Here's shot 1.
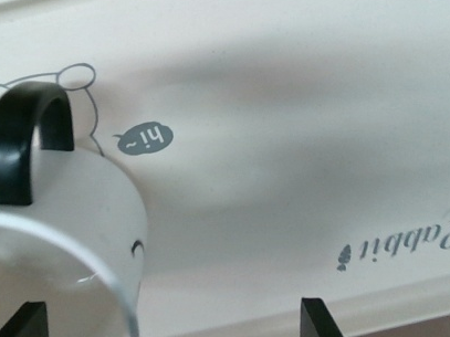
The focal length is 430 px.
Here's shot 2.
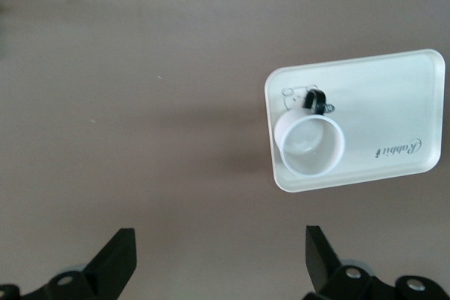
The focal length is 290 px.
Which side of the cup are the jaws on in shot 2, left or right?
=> Left
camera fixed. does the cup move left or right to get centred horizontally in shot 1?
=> Right
